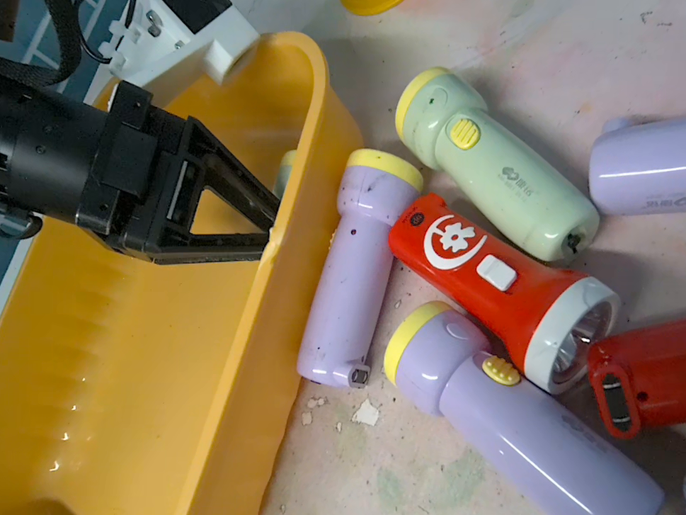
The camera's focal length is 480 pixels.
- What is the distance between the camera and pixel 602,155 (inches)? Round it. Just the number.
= 8
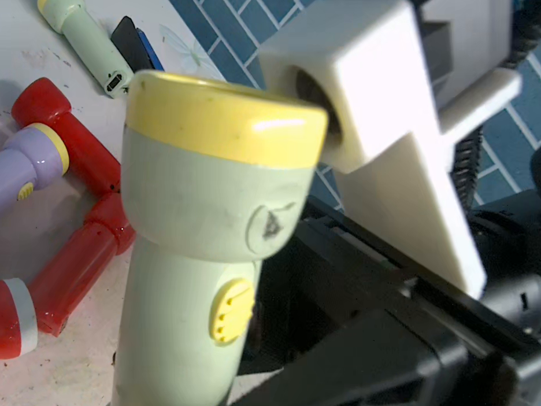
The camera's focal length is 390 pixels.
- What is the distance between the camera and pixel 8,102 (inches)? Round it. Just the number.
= 12
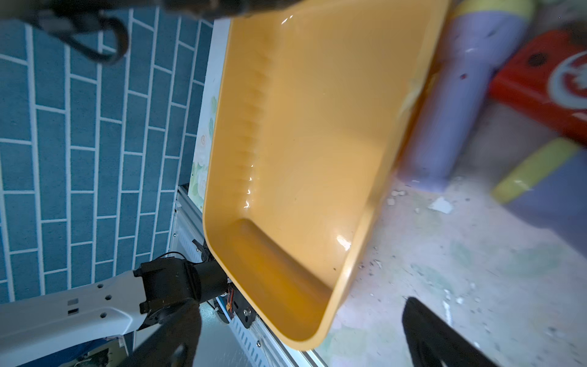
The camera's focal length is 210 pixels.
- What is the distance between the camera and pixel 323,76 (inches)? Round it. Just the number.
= 10
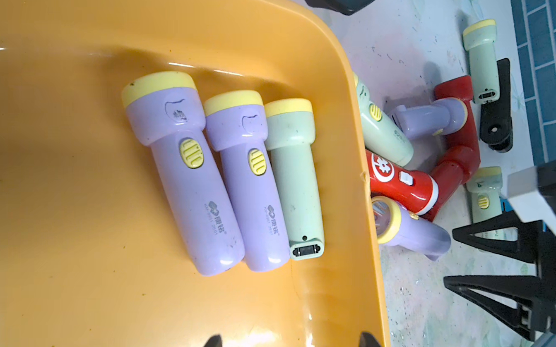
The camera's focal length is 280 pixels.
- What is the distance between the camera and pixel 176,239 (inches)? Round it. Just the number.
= 8
